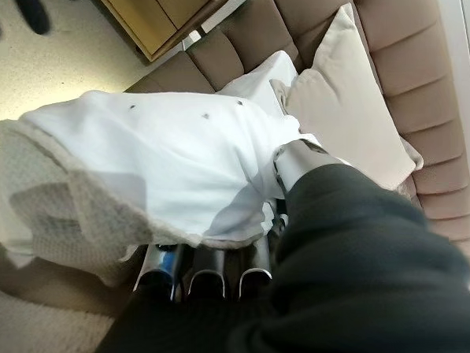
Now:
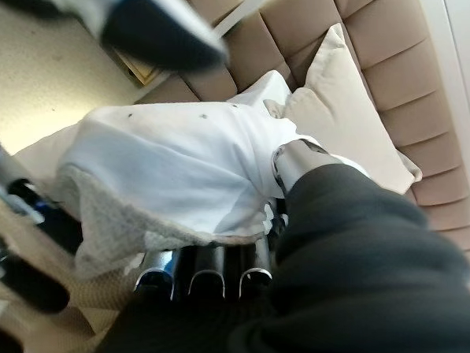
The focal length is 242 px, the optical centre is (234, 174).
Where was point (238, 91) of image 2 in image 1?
[244, 72]
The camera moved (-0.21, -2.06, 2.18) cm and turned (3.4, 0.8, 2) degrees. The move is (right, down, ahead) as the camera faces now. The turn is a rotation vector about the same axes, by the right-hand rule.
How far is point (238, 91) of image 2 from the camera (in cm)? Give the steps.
Same point in image 1: (244, 72)
Lens distortion: small
With the camera's turn undone = (244, 72) rotated by (-3.4, -0.8, -2) degrees = (237, 88)
Shift in y = 88 - 91 = -3 px, too small to triangulate
Depth: about 99.7 cm
